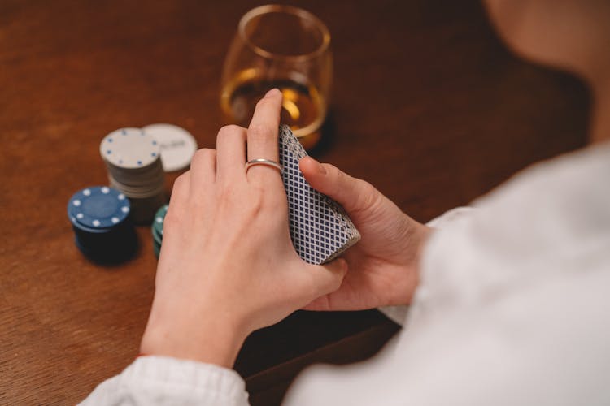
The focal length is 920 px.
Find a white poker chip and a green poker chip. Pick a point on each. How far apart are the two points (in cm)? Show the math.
White poker chip: at (129, 149), depth ≈ 58.3 cm
Green poker chip: at (159, 228), depth ≈ 57.2 cm
Difference in the image plane ≈ 5.4 cm
Depth difference = 58.3 - 57.2 = 1.1 cm
Straight-line distance = sqrt(difference in the image plane^2 + depth difference^2) = sqrt(5.4^2 + 1.1^2) = 5.5 cm
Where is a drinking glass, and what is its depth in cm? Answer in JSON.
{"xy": [279, 66], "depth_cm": 65.3}
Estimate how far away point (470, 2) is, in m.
0.811
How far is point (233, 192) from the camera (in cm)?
52.5
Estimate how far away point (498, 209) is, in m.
0.401
